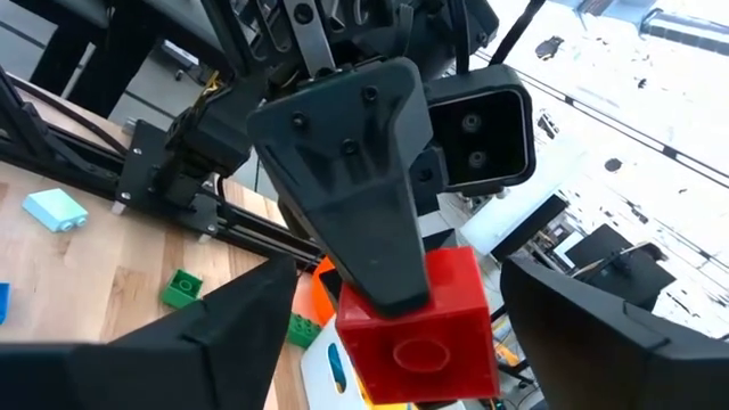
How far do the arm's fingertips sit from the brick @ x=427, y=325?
roughly 3.1 cm

